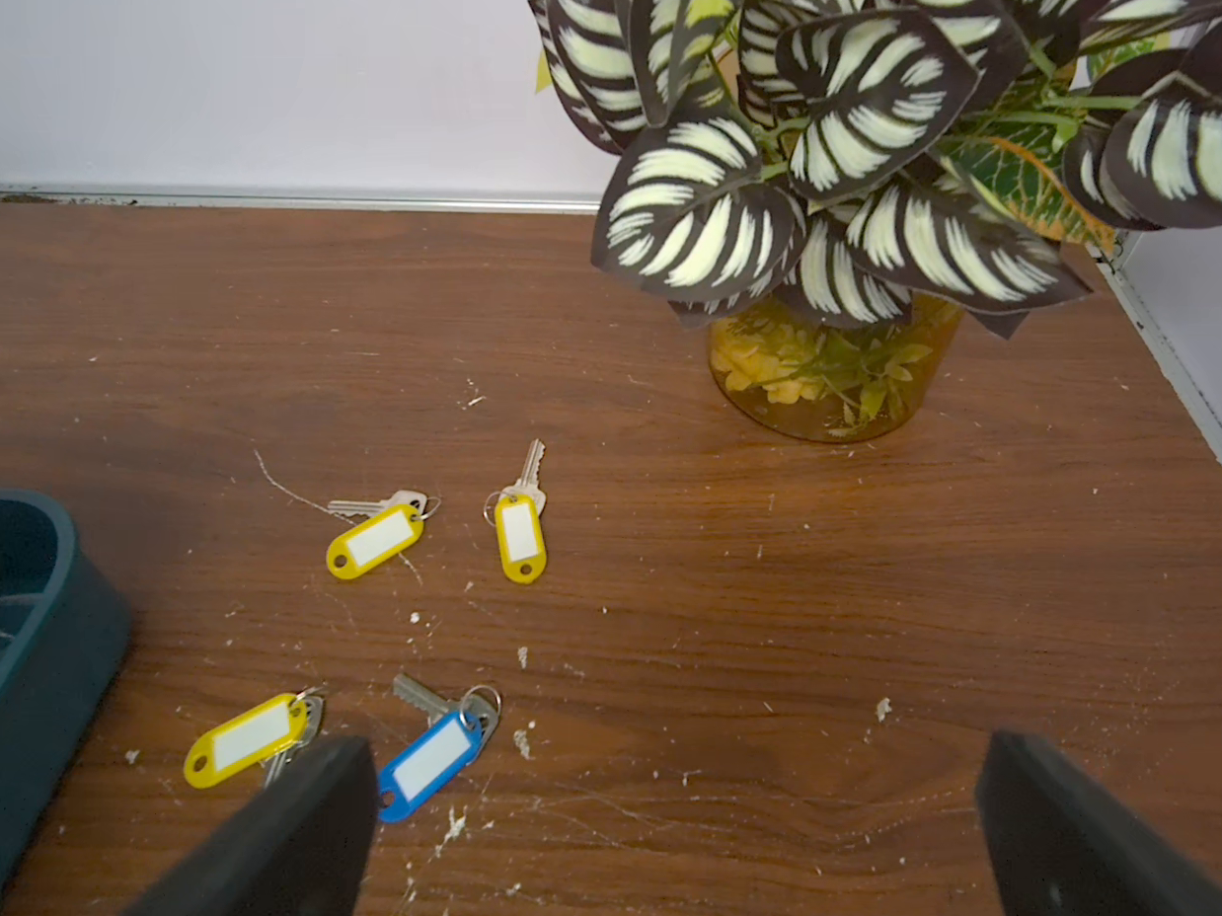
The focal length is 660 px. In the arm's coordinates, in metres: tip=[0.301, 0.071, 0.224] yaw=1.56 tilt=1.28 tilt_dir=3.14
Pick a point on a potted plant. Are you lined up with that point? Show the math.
Potted plant: pixel (904, 112)
Where the gripper would land if lowered straight down: below the picture
Offset right in the picture: about 0.059 m
Offset up in the picture: about 0.141 m
Picture right, in the arm's axes = (cos(yaw), sin(yaw)) = (cos(1.56), sin(1.56)) = (0.011, 1.000)
Picture up, in the arm's axes = (-sin(yaw), cos(yaw)) = (-1.000, 0.011)
Move = offset right * picture right + offset up * picture up = 0.059 * (0.011, 1.000) + 0.141 * (-1.000, 0.011) = (-0.140, 0.061) m
Goal = tip + move = (0.301, 0.071) + (-0.140, 0.061) = (0.161, 0.132) m
Length of the move = sqrt((-0.140)^2 + 0.061^2) = 0.153 m
Lined up (within 0.02 m)? 0.153 >= 0.02, so no
